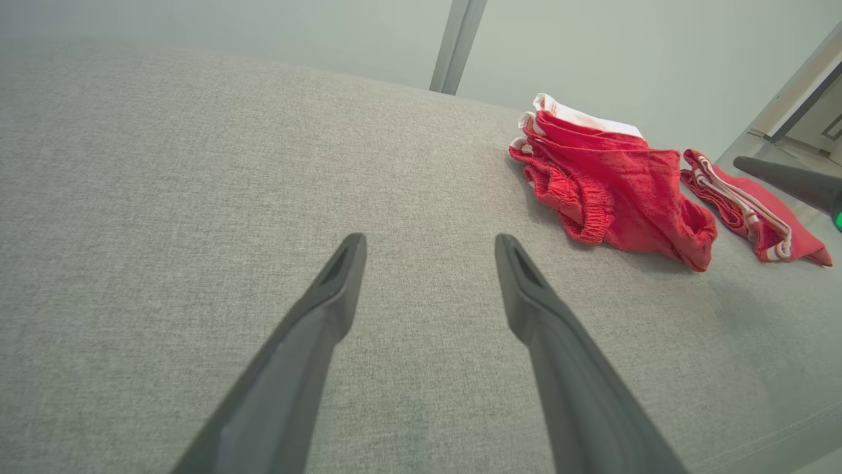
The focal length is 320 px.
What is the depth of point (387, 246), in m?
0.209
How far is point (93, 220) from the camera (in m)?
0.164
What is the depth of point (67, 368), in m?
0.122
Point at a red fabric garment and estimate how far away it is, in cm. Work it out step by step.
Position in the image: (603, 178)
Opposite edges: (510, 151), (714, 221)
Size in the image = √((714 - 510)² + (221 - 151)²) = 216 px
True size ≈ 18.3 cm
Distance from the camera = focal length × true size / size in the image = 320 × 18.3 / 216 = 27.1 cm
